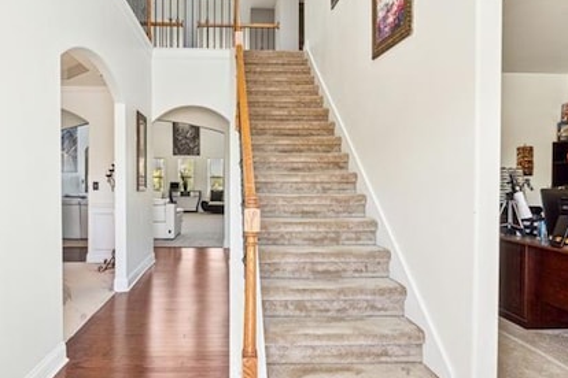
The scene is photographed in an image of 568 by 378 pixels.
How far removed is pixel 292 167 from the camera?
3897 millimetres

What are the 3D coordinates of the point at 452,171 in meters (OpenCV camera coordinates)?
(0.88, -0.10, 2.20)

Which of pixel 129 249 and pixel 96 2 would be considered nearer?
pixel 96 2

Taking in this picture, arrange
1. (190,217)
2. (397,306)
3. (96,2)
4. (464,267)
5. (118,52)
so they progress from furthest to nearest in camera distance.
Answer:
(190,217) → (118,52) → (96,2) → (397,306) → (464,267)

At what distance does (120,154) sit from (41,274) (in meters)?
2.10

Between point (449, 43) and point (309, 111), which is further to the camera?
point (309, 111)

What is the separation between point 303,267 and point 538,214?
289cm

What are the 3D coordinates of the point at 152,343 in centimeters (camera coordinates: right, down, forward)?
(-103, 119, 313)

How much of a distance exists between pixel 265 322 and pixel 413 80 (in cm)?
183

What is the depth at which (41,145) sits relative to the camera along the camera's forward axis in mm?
2419

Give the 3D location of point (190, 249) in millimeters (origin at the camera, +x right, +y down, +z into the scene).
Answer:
(-1617, 1026, 6804)

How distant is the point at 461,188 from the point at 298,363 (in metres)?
1.37

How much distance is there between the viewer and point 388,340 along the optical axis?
8.35 feet

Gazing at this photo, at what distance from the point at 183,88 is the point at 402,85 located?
4.03 metres

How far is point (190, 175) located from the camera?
550 inches

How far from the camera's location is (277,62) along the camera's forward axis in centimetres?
589

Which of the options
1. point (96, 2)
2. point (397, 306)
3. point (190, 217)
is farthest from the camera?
point (190, 217)

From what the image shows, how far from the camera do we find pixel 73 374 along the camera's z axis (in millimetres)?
2625

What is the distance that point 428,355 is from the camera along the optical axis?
250cm

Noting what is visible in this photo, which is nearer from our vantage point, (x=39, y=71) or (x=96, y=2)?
(x=39, y=71)

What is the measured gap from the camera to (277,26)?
7596 mm

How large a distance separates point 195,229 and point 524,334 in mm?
7107

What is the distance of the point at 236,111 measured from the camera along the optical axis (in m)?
3.68
